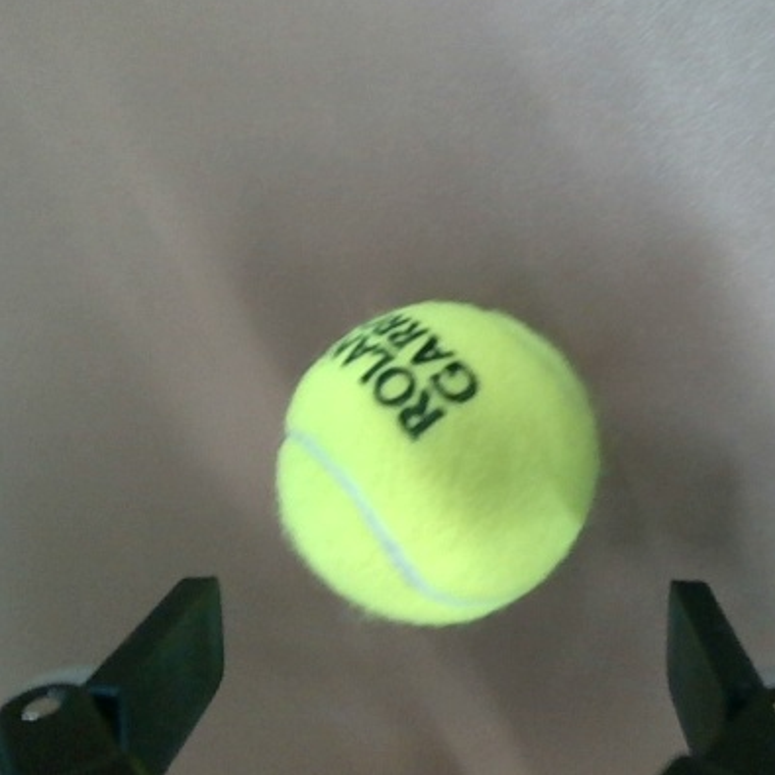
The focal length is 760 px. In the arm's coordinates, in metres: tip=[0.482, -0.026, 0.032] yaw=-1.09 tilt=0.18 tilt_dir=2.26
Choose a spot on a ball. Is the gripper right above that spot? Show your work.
Ball: pixel (438, 462)
Where the gripper would land: (484, 530)
Offset right in the image ≈ 0.003 m
Offset up in the image ≈ 0.039 m
Image right, in the arm's axes = (cos(yaw), sin(yaw)) = (cos(-1.09), sin(-1.09)) = (0.462, -0.887)
Image up, in the arm's axes = (-sin(yaw), cos(yaw)) = (0.887, 0.462)
Move = offset right × image right + offset up × image up = 0.003 × (0.462, -0.887) + 0.039 × (0.887, 0.462) = (0.036, 0.015) m
Target = tip + move = (0.482, -0.026) + (0.036, 0.015) = (0.518, -0.011) m
Distance to move = √(0.036² + 0.015²) = 0.039 m
Lined up (within 0.02 m)? 0.039 ≥ 0.02, so no
